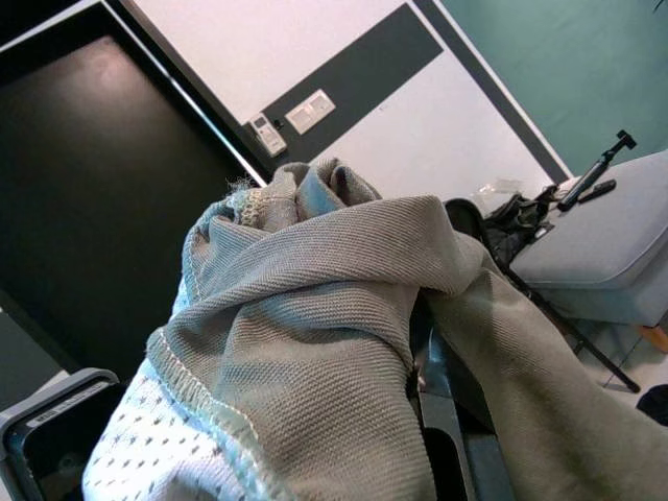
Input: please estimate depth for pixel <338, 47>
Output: About 140 cm.
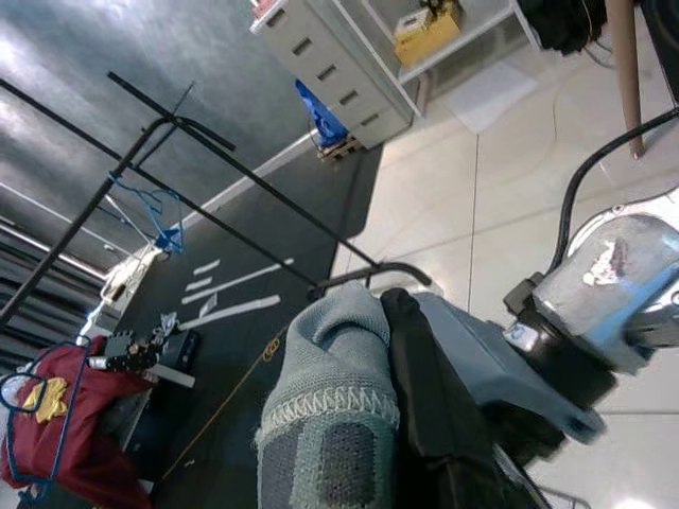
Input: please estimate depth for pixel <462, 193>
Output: About 139 cm.
